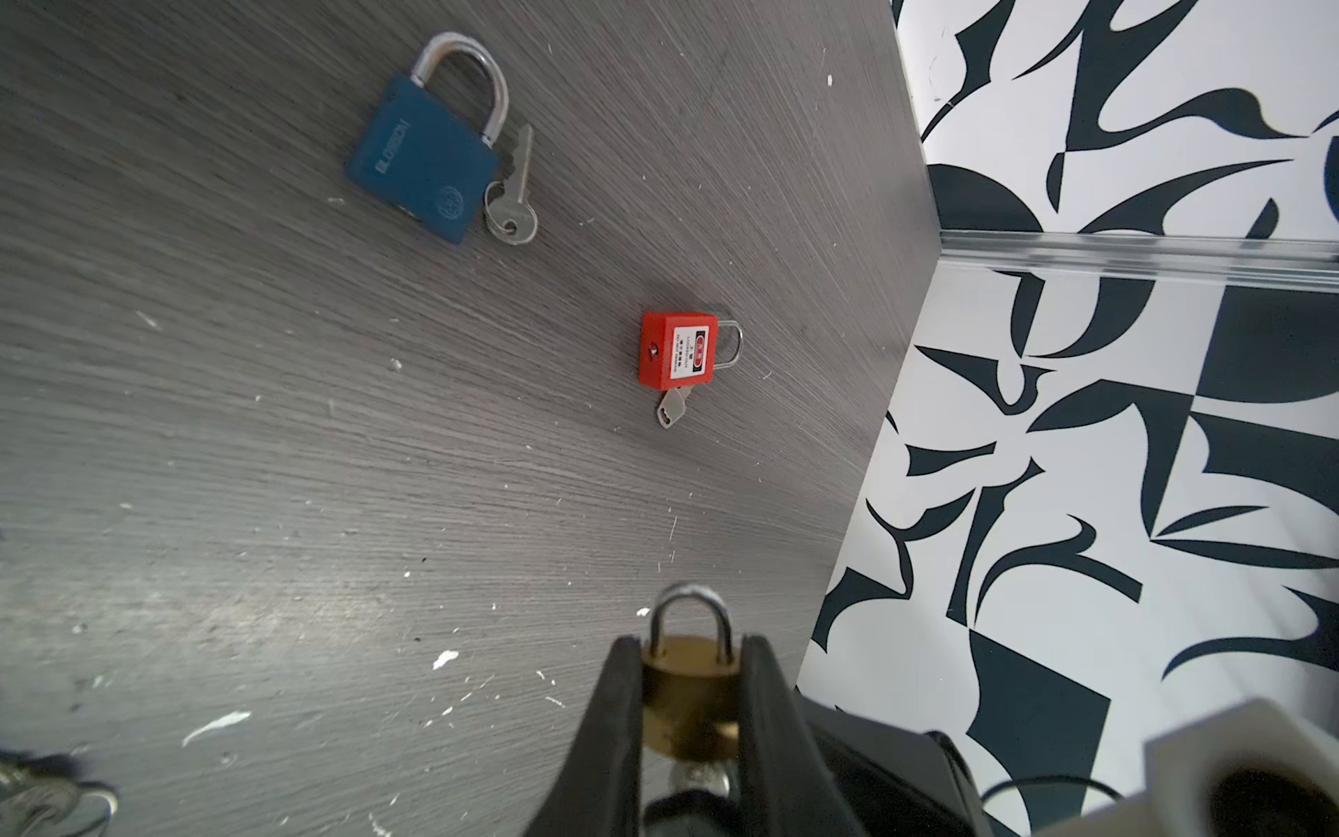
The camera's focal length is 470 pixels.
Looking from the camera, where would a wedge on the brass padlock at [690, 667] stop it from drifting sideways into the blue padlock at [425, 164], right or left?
left
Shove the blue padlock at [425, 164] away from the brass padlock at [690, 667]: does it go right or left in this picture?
left
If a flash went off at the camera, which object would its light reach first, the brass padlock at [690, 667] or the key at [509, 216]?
the brass padlock
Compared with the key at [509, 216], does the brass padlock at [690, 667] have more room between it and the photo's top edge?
yes
